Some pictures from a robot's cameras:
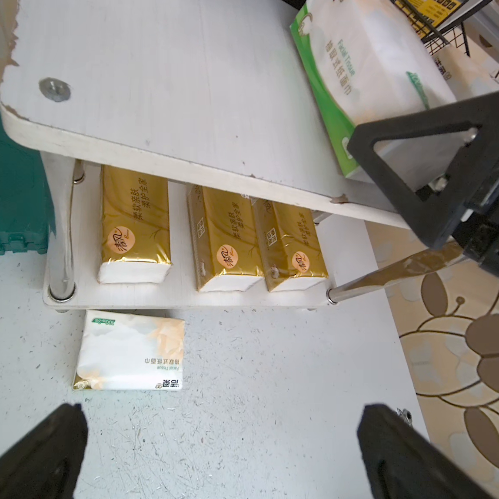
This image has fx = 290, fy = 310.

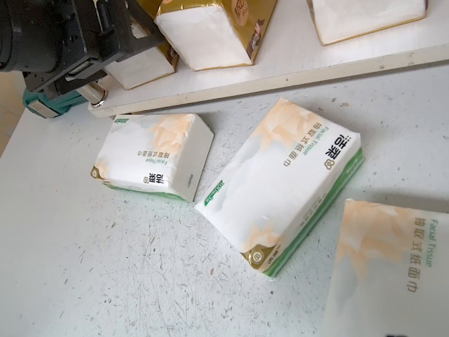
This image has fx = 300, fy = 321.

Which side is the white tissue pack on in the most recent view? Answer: left
